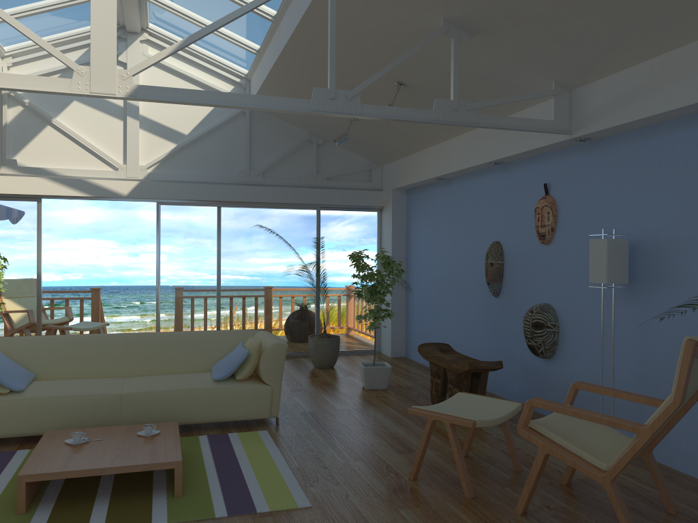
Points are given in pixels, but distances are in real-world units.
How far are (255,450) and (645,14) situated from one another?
3.55m

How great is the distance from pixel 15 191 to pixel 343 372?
4247 millimetres

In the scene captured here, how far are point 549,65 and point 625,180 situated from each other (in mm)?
962

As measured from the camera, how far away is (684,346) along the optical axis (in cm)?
258

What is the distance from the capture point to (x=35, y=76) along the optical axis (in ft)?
11.1

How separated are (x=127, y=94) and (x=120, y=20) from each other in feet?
13.6

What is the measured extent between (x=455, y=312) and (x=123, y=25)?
5134 mm

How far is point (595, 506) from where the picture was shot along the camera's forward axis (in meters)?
3.20

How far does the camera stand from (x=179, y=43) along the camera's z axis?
3605mm

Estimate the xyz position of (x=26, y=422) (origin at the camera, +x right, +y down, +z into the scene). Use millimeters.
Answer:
(-2203, 1100, 4126)

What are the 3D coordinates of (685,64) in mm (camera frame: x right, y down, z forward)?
(1938, -1137, 3483)

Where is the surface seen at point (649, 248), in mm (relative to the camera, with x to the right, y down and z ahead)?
(1986, -88, 3989)

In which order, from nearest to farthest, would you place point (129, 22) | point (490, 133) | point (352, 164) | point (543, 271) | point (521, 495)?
point (521, 495), point (543, 271), point (490, 133), point (129, 22), point (352, 164)

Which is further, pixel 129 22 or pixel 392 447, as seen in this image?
pixel 129 22

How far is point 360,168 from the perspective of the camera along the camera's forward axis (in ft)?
26.6

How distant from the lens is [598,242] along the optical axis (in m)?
4.10

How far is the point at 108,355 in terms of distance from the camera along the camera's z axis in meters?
4.90

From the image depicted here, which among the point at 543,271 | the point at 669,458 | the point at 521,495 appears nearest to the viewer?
the point at 521,495

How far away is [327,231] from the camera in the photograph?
8063mm

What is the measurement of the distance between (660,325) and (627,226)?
2.35ft

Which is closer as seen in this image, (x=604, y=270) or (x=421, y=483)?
(x=421, y=483)

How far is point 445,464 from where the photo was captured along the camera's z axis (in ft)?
12.6

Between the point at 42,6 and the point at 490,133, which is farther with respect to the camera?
the point at 42,6
